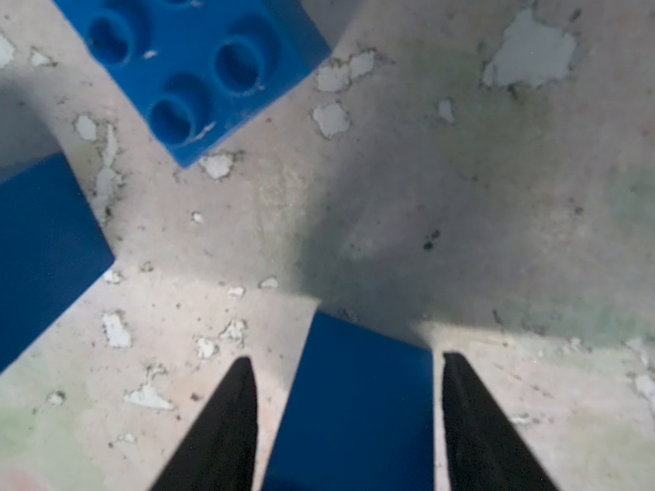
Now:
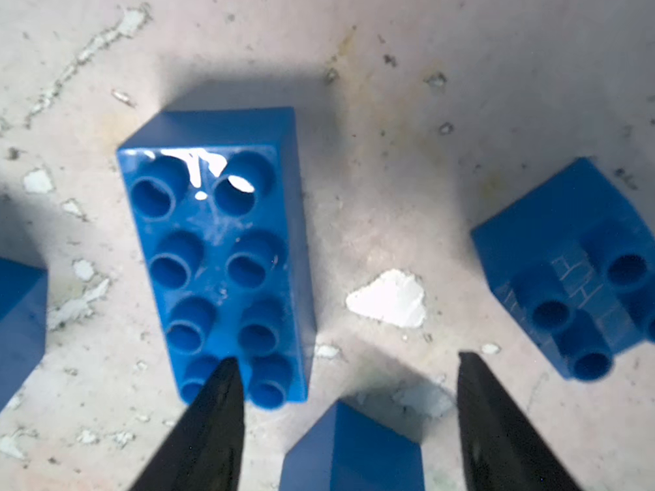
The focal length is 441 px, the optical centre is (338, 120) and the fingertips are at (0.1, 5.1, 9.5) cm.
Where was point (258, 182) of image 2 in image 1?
out of view
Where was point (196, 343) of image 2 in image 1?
[129, 45]
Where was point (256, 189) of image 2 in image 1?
out of view
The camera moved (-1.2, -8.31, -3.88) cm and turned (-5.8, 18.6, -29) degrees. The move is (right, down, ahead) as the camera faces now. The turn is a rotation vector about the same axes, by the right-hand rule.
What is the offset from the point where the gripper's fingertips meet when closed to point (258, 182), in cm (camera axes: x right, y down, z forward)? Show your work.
Same point in image 1: out of view, so can't triangulate
Depth by eye: about 8.3 cm
Right of the camera = (x - centre x) * depth / focal length = (258 - 338) * 8.3 / 441 = -1.5 cm
Down from the camera = (y - centre y) * depth / focal length = (182 - 120) * 8.3 / 441 = 1.2 cm
Offset = (right, down, depth) - fingertips = (-1.5, 1.2, 8.3) - (0.1, 5.1, 9.5) = (-1.6, -3.9, -1.2) cm
Between the fingers? no
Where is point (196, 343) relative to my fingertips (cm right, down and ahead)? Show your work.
Same point in image 1: (129, 45)
Lens distortion: small
With the camera's turn undone = (129, 45) rotated by (5.8, -18.6, 29) degrees = (8, -184)
Parallax in y = -184 - 343 = -527 px
Pixels from centre = -184 - 120 = -304 px
Depth = (focal length * move down - pixels from centre * move ahead) / parallax = (441 * (-8.31) - (-304) * (-3.88)) / (-527) = (-3664.71 - 1179.52) / (-527) = -4844.23 / (-527) = 9.2 cm
Right of the camera: about -3.0 cm
Down from the camera: about 4.3 cm
Offset = (right, down, depth) - fingertips = (-3.0, 4.3, 9.2) - (0.1, 5.1, 9.5) = (-3.1, -0.8, -0.3) cm
Between the fingers? maybe
